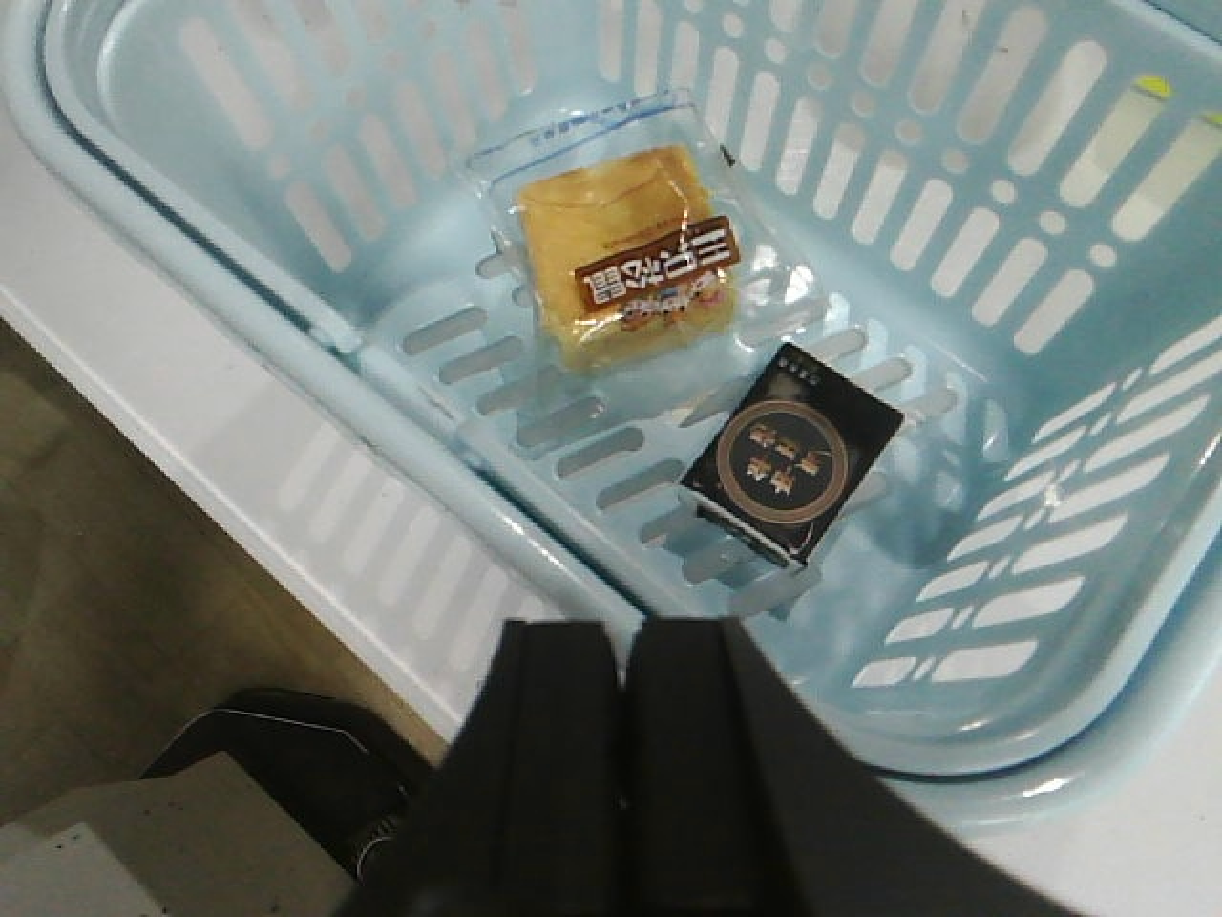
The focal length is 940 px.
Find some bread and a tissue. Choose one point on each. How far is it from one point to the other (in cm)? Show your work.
Bread: at (631, 281), depth: about 35.7 cm
Tissue: at (793, 451), depth: about 35.3 cm
Gap across the image: about 8.9 cm
Depth gap = 35.7 - 35.3 = 0.4 cm
Straight-line distance = sqrt(gap across the image^2 + depth gap^2) = sqrt(8.9^2 + 0.4^2) = 8.9 cm
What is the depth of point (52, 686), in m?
1.106
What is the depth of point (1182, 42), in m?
0.245
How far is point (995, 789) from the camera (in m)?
0.168
